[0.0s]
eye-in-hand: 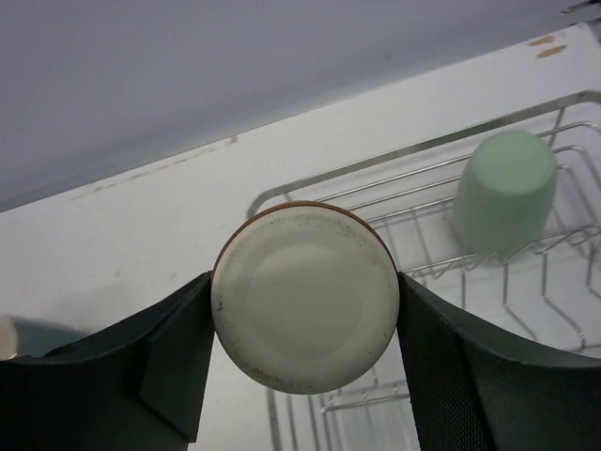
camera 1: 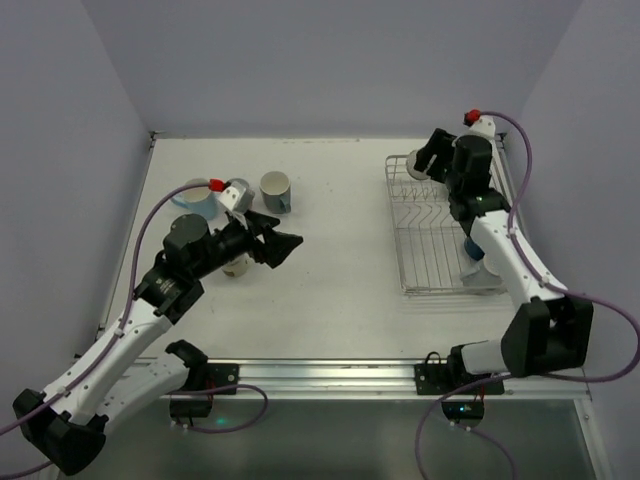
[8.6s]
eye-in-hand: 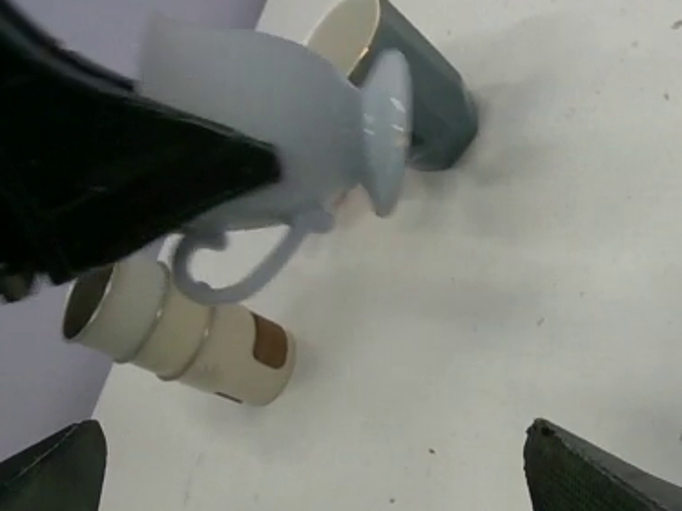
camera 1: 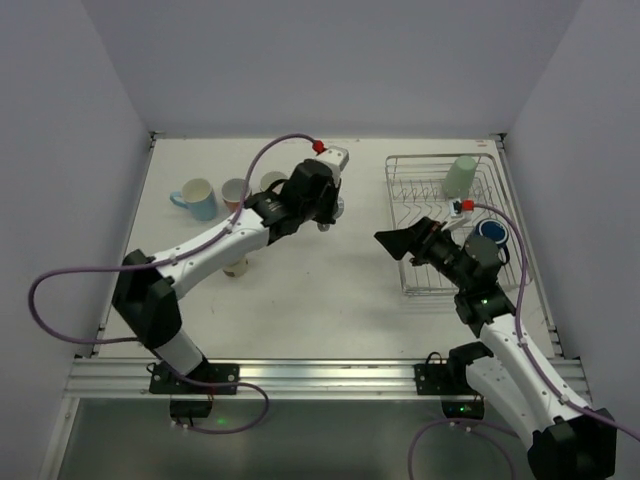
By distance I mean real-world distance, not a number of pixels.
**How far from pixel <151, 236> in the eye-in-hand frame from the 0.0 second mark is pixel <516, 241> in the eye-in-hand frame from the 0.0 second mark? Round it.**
43 centimeters

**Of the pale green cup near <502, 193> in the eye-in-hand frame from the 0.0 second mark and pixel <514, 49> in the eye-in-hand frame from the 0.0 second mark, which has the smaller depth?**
the pale green cup near <502, 193> in the eye-in-hand frame from the 0.0 second mark

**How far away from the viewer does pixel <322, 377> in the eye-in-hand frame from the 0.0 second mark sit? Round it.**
13 centimeters

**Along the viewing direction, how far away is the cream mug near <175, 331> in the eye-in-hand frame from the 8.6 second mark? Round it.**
48 centimeters

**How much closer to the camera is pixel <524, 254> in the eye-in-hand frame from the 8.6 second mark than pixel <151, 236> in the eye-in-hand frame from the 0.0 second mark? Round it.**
8 centimeters

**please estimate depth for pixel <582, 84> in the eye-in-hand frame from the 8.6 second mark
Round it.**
45 centimeters

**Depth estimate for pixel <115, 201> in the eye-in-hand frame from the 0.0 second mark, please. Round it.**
54 centimeters

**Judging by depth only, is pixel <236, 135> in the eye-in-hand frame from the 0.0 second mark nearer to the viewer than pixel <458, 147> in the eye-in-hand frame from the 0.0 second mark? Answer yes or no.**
no

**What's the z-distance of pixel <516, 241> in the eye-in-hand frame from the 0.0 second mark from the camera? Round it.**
31 centimeters

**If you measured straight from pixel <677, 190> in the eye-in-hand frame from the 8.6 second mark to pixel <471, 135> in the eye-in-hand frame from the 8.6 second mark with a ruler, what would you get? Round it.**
16 centimeters

